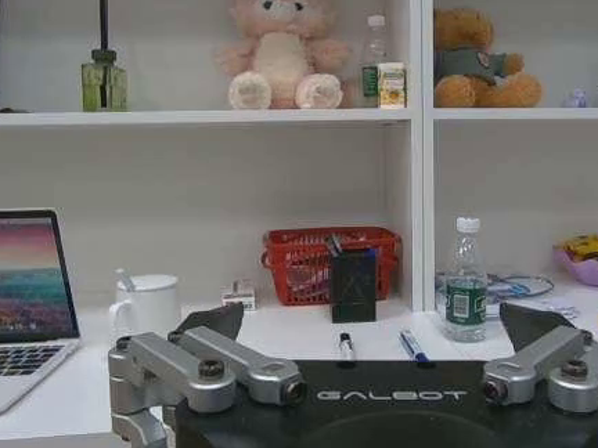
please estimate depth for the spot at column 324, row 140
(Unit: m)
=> Around 1.123 metres.
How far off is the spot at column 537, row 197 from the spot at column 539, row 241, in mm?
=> Around 101 millimetres.
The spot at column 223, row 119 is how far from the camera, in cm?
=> Around 87.3 centimetres.
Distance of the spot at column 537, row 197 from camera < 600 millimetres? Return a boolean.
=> False
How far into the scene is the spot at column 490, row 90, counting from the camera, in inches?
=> Around 38.6 inches.
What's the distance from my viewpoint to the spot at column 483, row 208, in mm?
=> Around 1161 millimetres.
